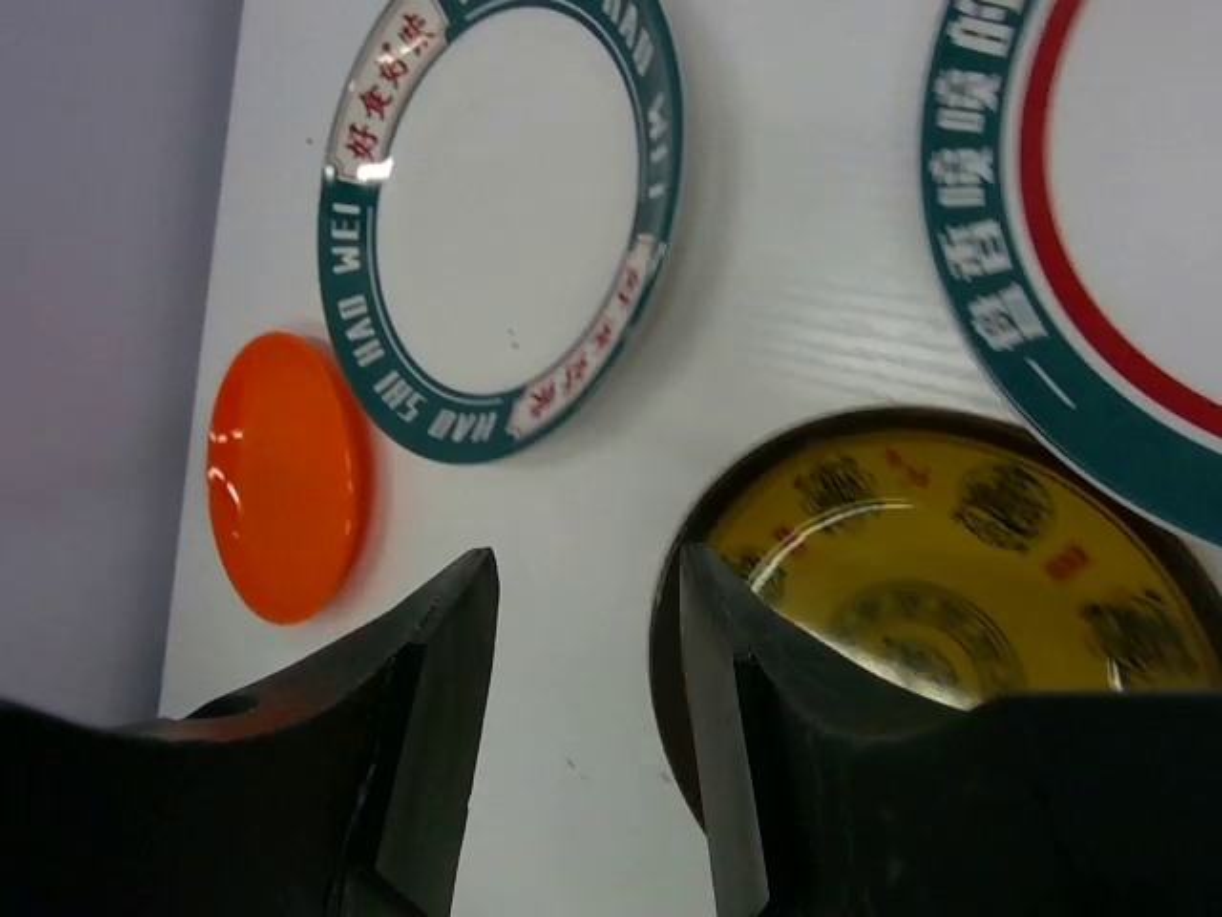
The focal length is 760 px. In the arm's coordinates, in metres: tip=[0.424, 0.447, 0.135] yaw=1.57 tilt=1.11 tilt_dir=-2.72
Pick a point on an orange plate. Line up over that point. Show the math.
Orange plate: pixel (287, 438)
Spot straight below the gripper: (809, 547)
Gap right in the picture ≈ -0.290 m
Gap up in the picture ≈ 0.056 m
Picture right, in the arm's axes = (cos(yaw), sin(yaw)) = (cos(1.57), sin(1.57)) = (0.001, 1.000)
Picture up, in the arm's axes = (-sin(yaw), cos(yaw)) = (-1.000, 0.001)
Move = gap right * picture right + gap up * picture up = -0.290 * (0.001, 1.000) + 0.056 * (-1.000, 0.001) = (-0.056, -0.290) m
Target = tip + move = (0.424, 0.447) + (-0.056, -0.290) = (0.368, 0.157) m
Length of the move = sqrt((-0.056)^2 + (-0.290)^2) = 0.295 m
Already lined up (within 0.02 m)? 0.295 >= 0.02, so no
